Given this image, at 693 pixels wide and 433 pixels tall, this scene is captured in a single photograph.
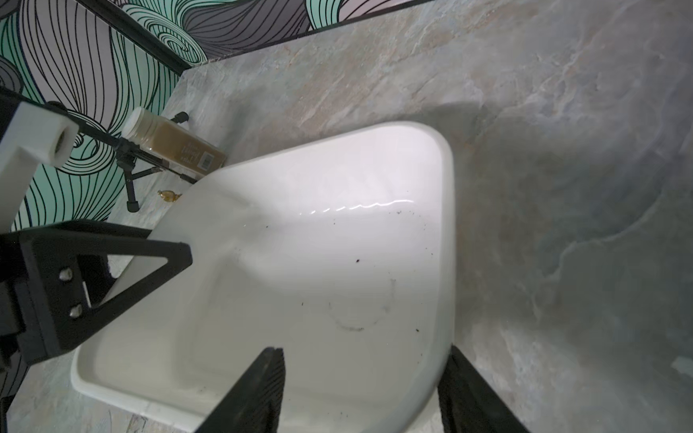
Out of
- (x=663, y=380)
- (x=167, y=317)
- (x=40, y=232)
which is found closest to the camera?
(x=663, y=380)

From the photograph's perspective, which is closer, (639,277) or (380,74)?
(639,277)

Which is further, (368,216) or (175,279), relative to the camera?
(175,279)

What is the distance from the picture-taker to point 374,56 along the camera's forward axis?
0.277 m

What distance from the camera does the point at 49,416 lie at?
0.433 metres

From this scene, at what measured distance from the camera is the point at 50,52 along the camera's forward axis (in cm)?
51.1

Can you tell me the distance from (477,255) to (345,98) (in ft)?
0.650

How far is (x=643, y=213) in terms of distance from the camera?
0.134 metres

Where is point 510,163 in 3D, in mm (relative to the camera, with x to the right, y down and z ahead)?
(110, -33, 175)

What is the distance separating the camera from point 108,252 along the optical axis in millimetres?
185

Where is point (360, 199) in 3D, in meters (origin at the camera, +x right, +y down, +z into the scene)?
(0.012, -0.013, 0.215)

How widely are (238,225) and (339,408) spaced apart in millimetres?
195

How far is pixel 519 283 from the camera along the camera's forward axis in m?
0.155

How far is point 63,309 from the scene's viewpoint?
0.161m

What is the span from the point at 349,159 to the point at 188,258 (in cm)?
15.4

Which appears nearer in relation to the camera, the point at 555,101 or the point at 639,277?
the point at 639,277

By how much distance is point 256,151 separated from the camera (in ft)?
1.100

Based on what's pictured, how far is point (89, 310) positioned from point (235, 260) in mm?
114

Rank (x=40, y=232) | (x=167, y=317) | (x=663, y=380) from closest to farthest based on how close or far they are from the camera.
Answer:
(x=663, y=380)
(x=40, y=232)
(x=167, y=317)

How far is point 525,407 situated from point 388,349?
0.074m

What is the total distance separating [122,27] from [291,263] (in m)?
0.668

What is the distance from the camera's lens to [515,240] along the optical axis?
162 mm

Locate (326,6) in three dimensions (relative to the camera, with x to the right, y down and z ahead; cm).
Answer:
(-2.7, -26.6, 35.5)
